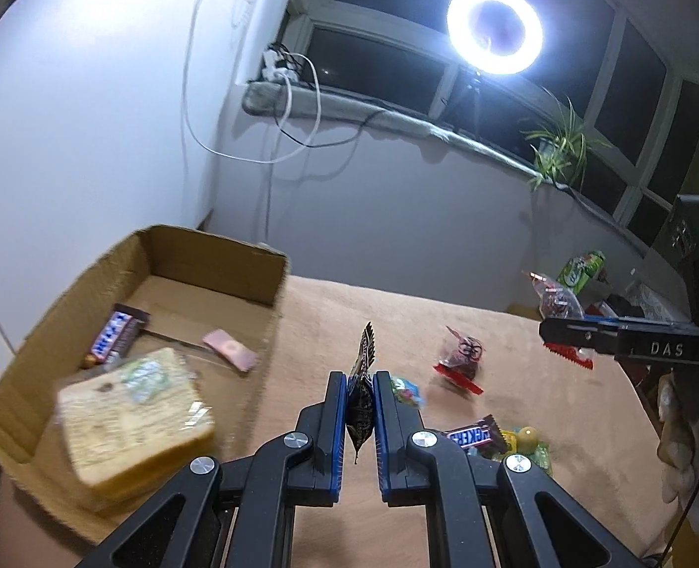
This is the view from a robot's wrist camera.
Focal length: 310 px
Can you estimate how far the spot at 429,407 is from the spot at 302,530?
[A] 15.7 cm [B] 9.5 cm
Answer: A
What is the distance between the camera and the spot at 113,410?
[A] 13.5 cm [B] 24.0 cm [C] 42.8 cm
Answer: A
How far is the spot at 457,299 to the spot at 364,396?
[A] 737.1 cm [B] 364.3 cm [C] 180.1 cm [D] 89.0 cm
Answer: D
